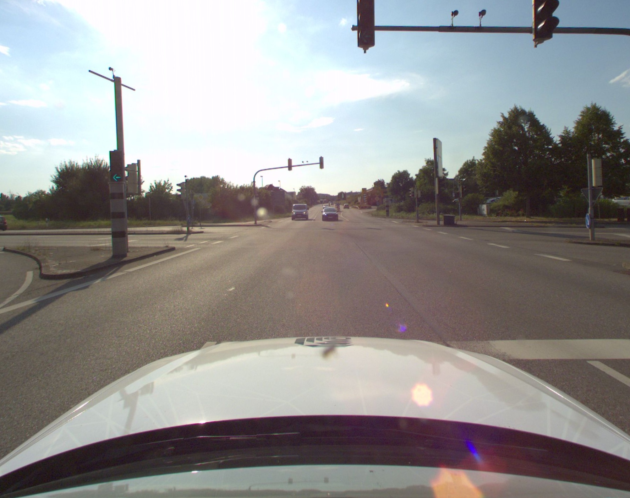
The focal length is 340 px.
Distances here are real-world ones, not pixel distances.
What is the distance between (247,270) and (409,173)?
2683 inches

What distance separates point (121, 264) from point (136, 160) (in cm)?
508

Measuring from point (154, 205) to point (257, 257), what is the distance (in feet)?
132

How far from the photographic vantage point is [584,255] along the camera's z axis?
10.1m

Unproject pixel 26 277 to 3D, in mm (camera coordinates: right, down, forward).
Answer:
(-7093, 658, 8678)

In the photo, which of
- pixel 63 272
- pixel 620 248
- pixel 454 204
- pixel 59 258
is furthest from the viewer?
pixel 454 204

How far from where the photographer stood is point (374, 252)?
11851 millimetres

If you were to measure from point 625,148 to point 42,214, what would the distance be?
6952 centimetres

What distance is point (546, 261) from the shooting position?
9243 millimetres

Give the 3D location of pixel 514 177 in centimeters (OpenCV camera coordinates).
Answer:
(1687, -600, 2831)

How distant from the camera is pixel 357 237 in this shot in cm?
1775

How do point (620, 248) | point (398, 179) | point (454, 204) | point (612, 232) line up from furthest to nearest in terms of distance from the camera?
point (398, 179), point (454, 204), point (612, 232), point (620, 248)

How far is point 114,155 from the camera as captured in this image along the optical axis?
11.7 m

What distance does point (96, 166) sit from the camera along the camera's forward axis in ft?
159

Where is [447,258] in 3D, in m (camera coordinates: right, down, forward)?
(3.88, 0.24, 10.17)

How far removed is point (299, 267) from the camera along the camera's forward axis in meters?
9.15

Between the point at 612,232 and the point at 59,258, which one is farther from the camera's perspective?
the point at 612,232

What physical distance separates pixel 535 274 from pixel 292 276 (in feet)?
17.6

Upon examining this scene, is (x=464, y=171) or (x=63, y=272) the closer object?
(x=63, y=272)

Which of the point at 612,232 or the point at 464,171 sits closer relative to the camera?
the point at 612,232

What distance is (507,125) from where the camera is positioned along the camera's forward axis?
94.0 ft

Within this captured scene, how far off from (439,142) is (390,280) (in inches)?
821

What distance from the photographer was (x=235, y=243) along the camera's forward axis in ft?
52.0
